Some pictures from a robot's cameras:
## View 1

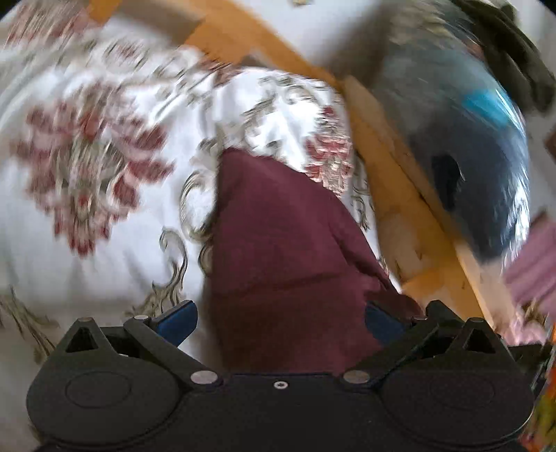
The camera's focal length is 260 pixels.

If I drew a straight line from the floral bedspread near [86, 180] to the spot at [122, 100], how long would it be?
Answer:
10.8 centimetres.
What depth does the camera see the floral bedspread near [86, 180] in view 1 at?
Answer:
17.0 centimetres.
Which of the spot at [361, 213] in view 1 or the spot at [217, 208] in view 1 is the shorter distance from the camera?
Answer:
The spot at [217, 208] in view 1.
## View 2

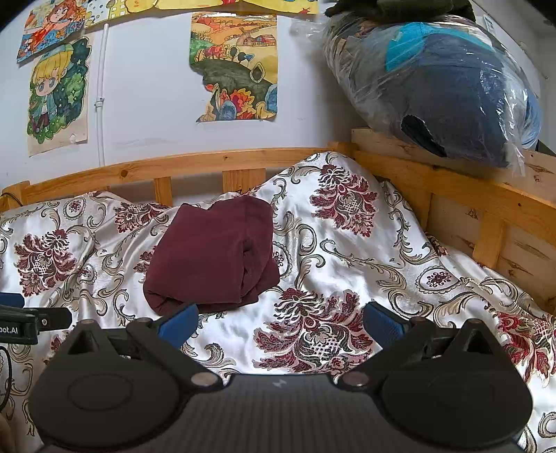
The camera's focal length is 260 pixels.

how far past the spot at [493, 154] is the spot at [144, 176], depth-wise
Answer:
35.5 centimetres.
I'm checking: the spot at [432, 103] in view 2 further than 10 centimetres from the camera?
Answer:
Yes.
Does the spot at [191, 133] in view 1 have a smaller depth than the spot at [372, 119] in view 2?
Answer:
Yes.
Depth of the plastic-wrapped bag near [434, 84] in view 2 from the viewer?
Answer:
30.2 centimetres.
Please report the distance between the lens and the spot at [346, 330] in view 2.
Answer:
31.7 centimetres.
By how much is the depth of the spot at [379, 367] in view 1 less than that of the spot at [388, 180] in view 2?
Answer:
51.2 centimetres.
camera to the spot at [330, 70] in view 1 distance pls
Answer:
58.9 centimetres.
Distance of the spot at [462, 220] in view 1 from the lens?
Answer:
38.4 centimetres.
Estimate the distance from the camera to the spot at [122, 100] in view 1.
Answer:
21.2 centimetres.
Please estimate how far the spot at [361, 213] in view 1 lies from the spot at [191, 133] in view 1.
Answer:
35.0 centimetres.
